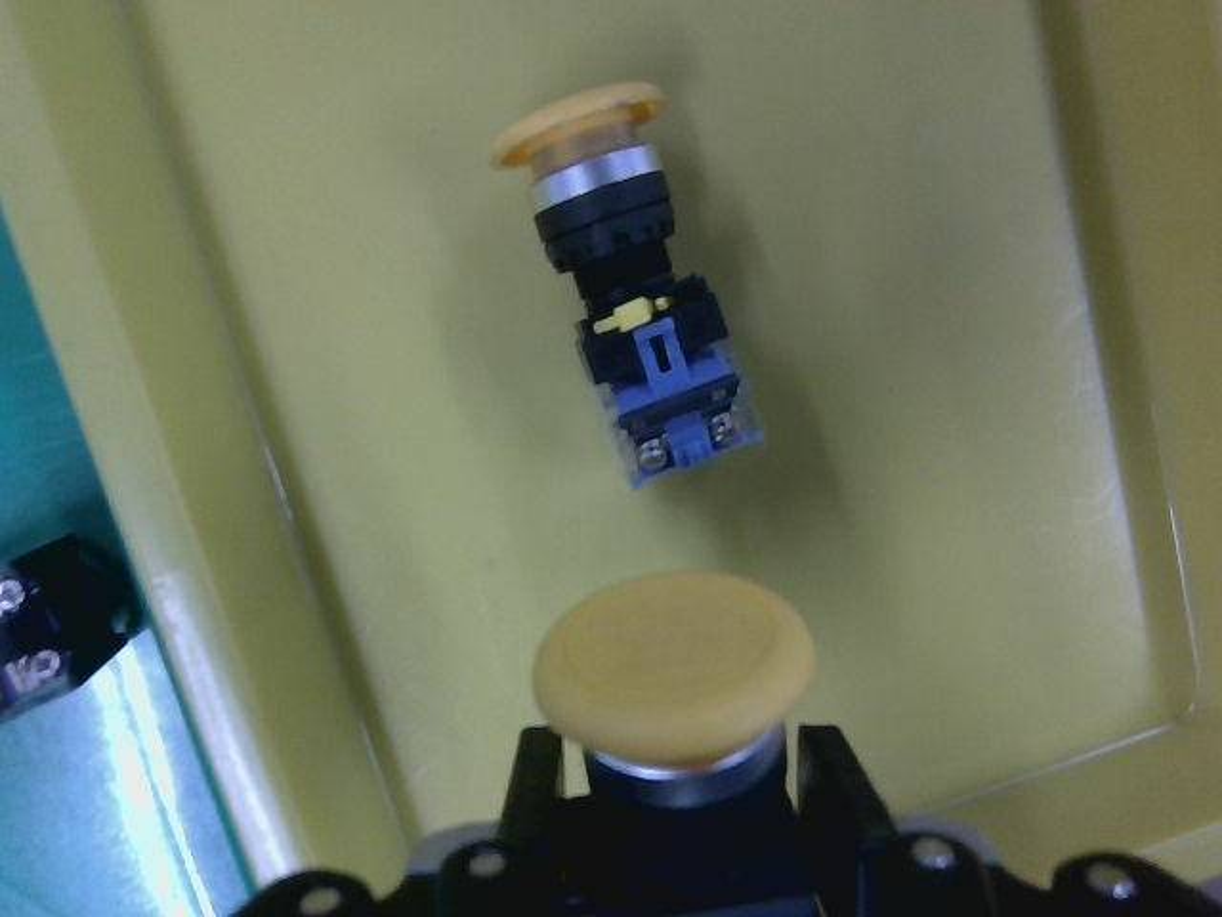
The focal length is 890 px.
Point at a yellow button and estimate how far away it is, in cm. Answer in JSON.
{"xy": [669, 669], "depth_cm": 13.4}
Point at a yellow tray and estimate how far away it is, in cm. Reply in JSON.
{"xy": [948, 209], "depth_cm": 21.7}
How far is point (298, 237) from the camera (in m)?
0.201
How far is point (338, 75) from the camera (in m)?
0.197
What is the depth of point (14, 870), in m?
0.214
